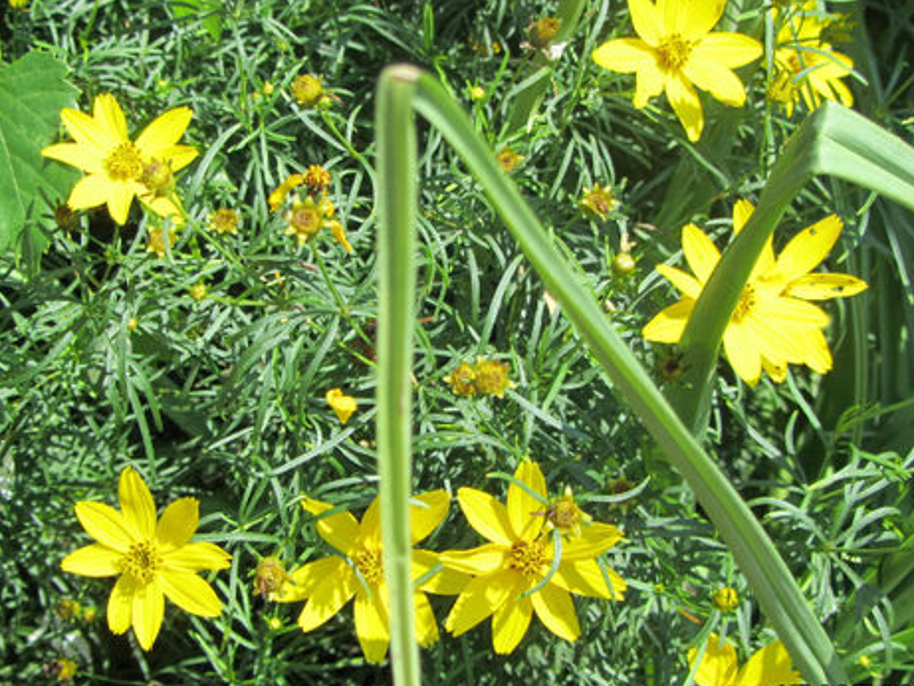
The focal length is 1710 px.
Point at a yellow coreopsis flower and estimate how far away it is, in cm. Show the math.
Location: (762, 300)
Edge pixels: (643, 328), (867, 286)
Size in the image = √((867 - 643)² + (328 - 286)²) = 228 px
Actual size ≈ 5.5 cm
Depth = focal length · actual size / size in the image = 1710 · 5.5 / 228 = 41.2 cm
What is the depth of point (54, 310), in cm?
43.3
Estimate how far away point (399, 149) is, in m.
0.28
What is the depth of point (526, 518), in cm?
39.5
